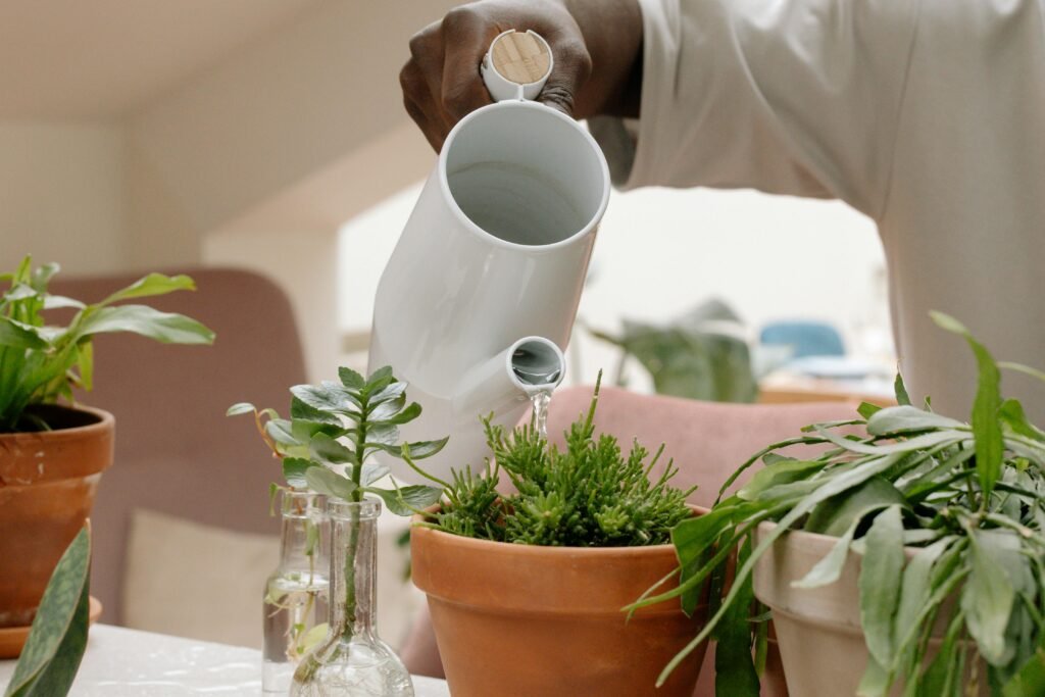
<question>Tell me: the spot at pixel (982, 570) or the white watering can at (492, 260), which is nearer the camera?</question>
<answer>spot at pixel (982, 570)</answer>
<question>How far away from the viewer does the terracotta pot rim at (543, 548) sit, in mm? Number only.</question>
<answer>980</answer>
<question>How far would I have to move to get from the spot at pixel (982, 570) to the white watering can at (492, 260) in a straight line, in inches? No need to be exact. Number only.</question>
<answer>14</answer>
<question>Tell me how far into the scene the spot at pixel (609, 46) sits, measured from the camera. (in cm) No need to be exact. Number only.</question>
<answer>150</answer>
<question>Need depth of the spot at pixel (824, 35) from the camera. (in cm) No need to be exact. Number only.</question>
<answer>162</answer>
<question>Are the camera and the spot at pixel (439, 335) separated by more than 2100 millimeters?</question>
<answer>no</answer>
